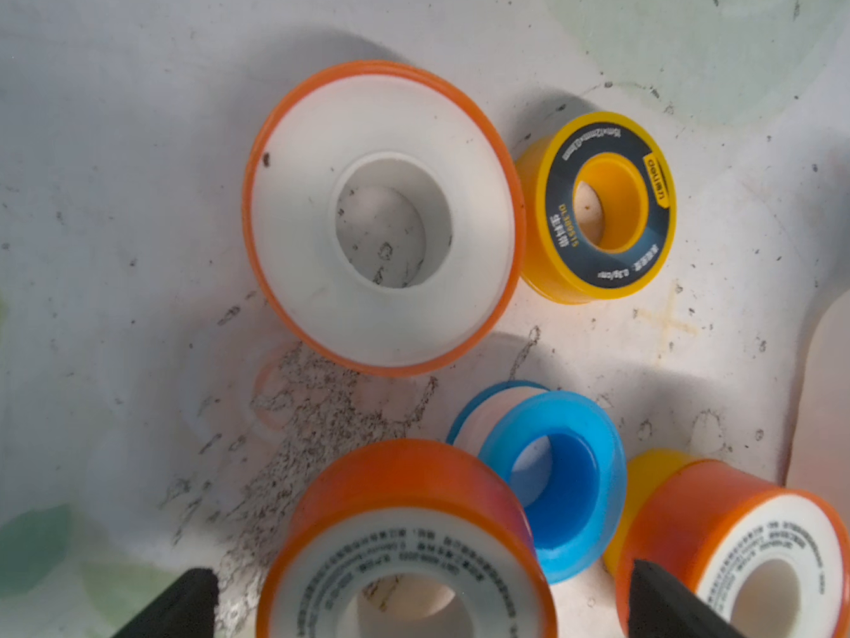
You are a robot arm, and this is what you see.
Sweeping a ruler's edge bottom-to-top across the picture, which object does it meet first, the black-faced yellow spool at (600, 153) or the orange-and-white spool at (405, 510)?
the orange-and-white spool
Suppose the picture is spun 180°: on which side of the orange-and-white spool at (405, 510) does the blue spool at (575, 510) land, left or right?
left
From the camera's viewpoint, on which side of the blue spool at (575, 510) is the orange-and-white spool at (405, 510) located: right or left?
left
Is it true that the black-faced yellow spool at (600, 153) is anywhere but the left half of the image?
yes
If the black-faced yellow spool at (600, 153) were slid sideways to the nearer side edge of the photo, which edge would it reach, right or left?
right
